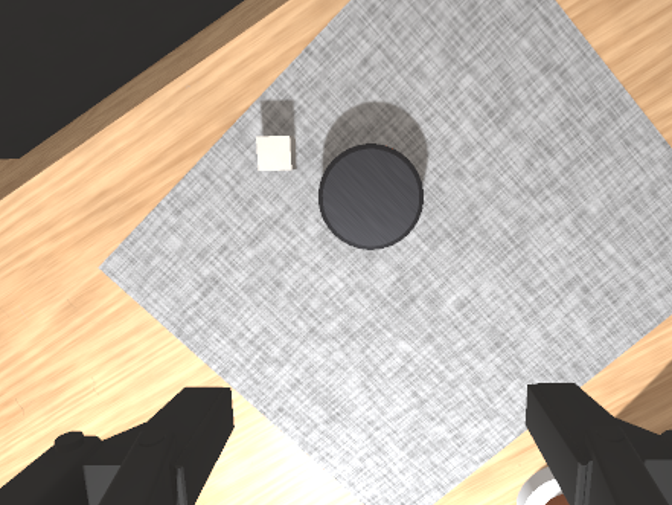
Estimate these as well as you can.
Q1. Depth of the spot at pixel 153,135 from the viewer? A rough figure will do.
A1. Approx. 411 millimetres.

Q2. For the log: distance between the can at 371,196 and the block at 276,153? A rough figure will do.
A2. Approx. 82 millimetres.

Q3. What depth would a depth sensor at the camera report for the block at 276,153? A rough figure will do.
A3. Approx. 379 millimetres.

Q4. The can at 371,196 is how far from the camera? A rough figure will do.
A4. Approx. 372 millimetres.

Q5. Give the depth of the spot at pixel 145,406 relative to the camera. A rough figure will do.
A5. Approx. 468 millimetres.

